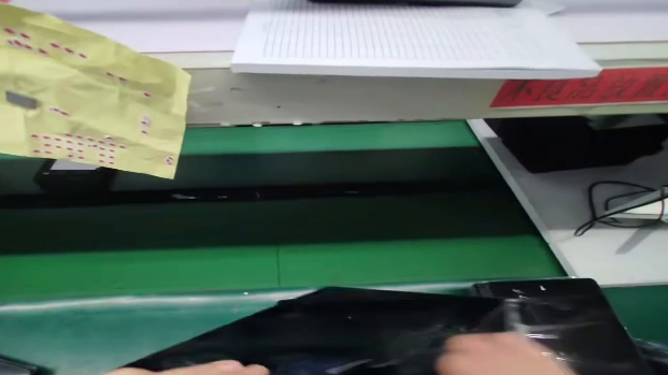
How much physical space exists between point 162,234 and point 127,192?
0.478ft

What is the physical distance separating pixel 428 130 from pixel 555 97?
0.700m

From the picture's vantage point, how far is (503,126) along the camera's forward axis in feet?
3.148

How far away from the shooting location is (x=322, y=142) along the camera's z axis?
850 mm

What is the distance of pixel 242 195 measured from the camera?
763mm

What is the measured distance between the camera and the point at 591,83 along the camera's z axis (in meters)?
0.288

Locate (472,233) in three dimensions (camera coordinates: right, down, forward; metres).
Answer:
(0.311, 0.140, 0.805)

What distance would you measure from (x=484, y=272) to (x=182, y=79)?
632 millimetres

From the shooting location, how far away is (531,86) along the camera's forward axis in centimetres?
28.3

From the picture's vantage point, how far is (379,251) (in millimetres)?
706

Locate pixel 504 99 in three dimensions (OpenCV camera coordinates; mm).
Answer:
(115, -74, 285)

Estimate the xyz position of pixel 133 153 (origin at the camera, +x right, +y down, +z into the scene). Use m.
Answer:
(-0.156, -0.034, 0.271)

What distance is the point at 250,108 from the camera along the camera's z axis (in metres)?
0.259

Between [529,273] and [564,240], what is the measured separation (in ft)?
0.434

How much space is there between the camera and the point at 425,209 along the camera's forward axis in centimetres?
81.3

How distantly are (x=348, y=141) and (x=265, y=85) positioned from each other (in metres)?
0.631

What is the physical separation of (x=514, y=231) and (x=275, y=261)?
55.0 cm

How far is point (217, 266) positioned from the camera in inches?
24.90
